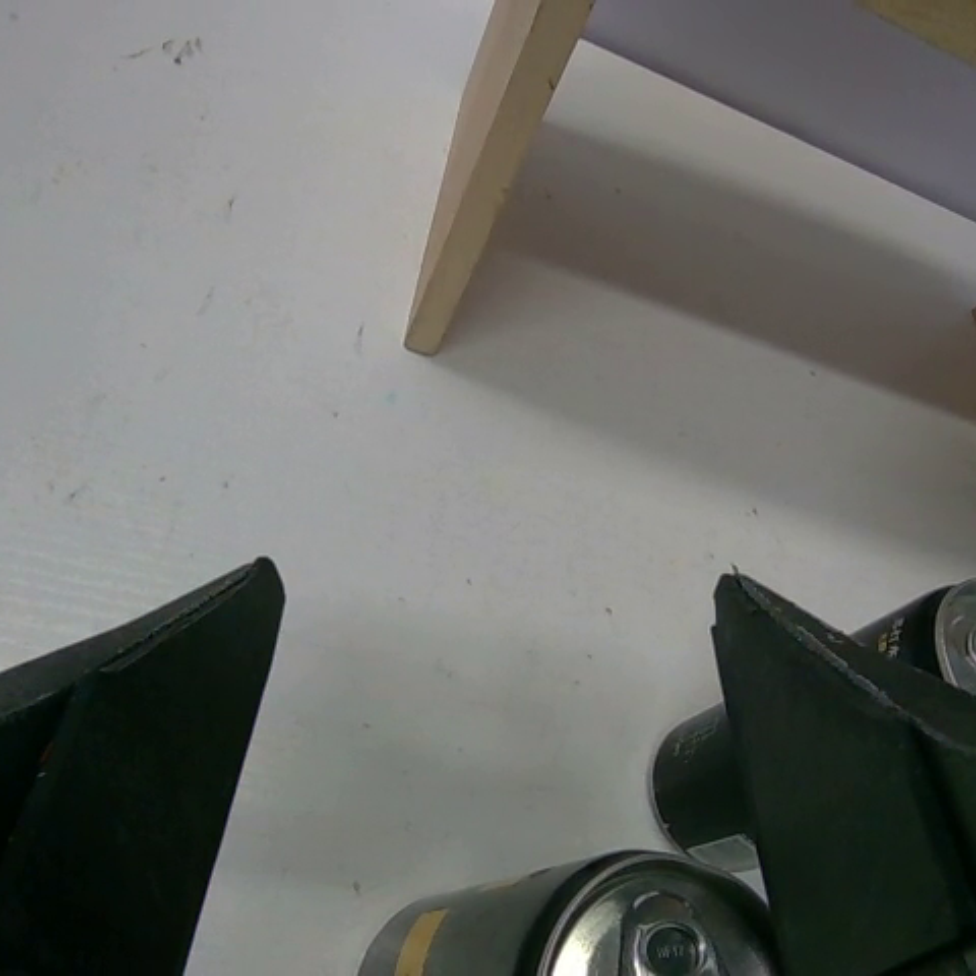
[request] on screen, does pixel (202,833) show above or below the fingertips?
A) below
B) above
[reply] A) below
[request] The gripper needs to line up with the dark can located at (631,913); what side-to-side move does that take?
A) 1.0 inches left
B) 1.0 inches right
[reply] B) 1.0 inches right
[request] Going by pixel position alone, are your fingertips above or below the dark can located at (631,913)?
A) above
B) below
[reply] A) above
